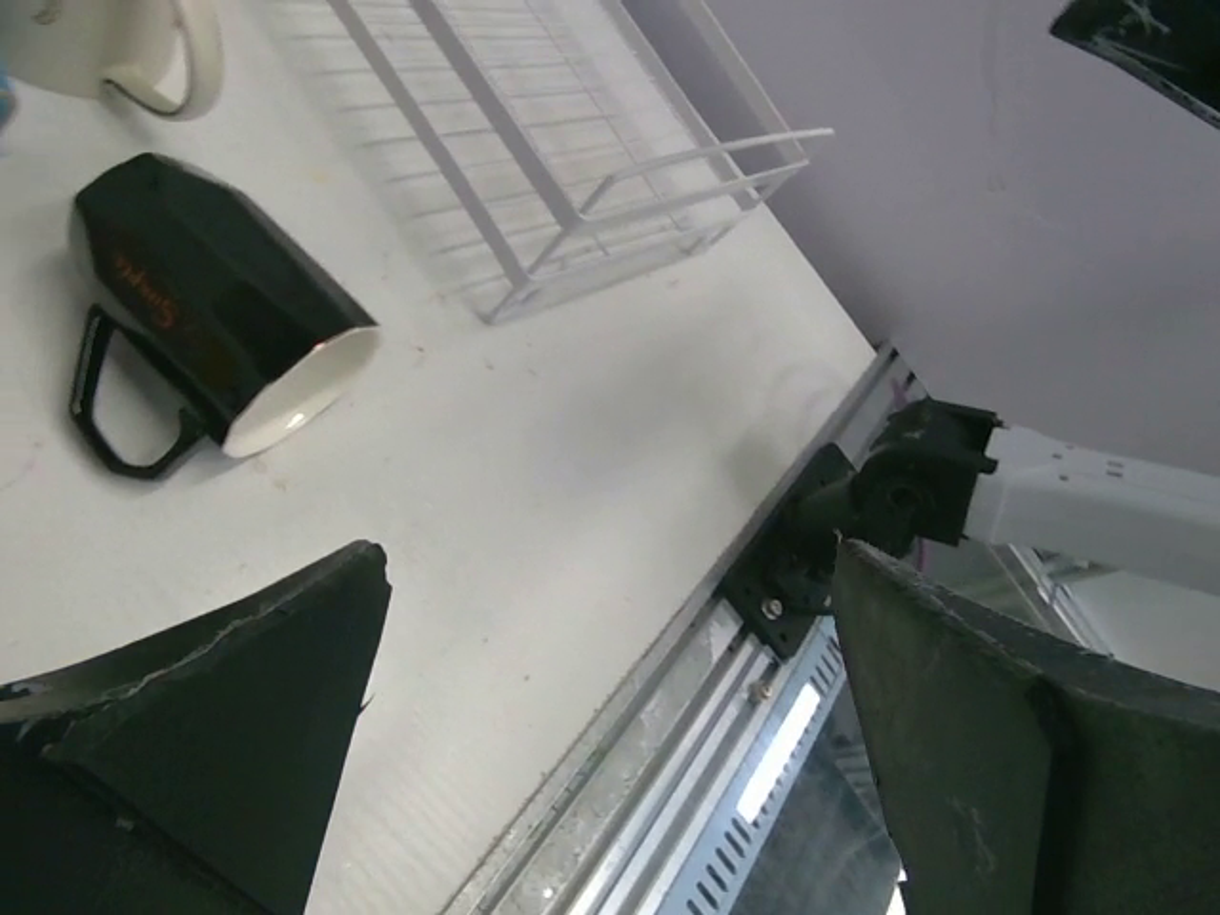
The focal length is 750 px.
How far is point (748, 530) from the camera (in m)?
0.522
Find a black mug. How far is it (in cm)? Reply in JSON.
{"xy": [252, 332], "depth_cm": 28.4}
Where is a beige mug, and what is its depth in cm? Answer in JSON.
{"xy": [61, 46], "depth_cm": 33.3}
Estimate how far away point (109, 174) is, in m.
0.289
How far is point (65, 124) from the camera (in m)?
0.350
